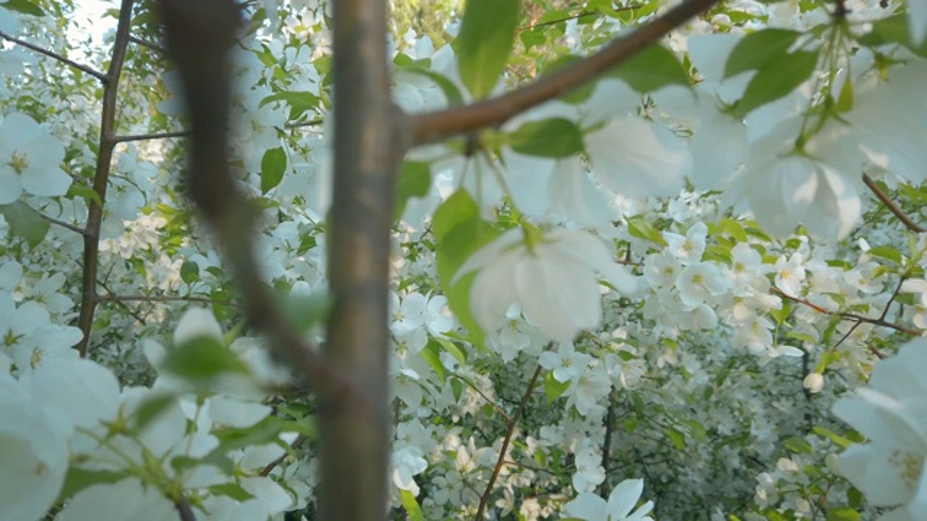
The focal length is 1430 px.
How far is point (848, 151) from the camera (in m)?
0.55
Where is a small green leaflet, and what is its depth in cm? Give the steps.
Position in the image: (456, 251)
Edges: (458, 190), (475, 345)
Apparent size = √((475 - 458)² + (345 - 190)²) = 156 px
Actual size ≈ 5.8 cm
Depth = focal length · actual size / apparent size = 1430 · 5.8 / 156 = 53.2 cm
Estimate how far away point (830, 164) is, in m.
0.55
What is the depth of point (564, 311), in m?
0.51
